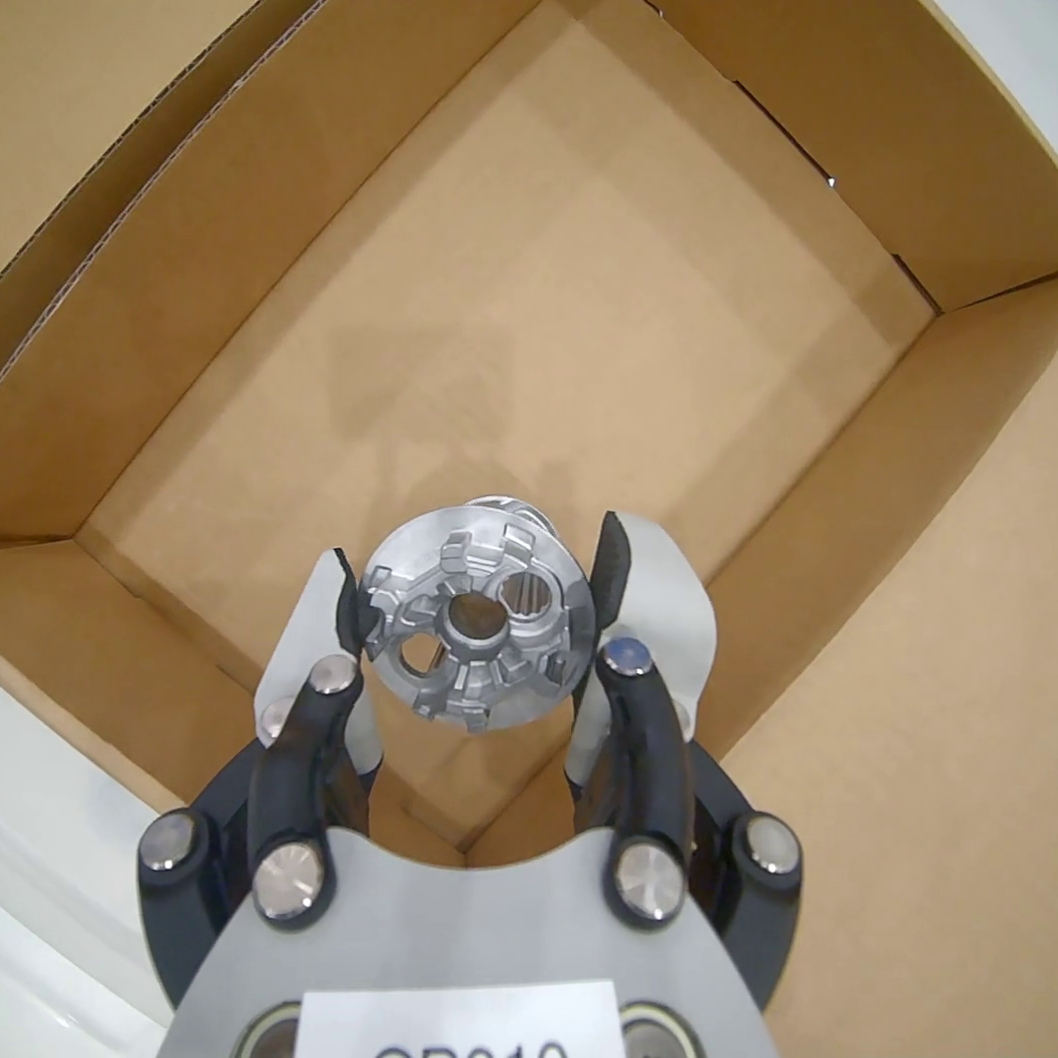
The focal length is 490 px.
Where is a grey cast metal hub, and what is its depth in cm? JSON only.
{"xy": [482, 637], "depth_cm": 11.7}
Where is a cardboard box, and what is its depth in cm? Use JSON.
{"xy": [455, 251], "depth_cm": 18.1}
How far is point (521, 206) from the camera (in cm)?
18.1
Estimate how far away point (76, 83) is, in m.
0.164
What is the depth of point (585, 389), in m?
0.190
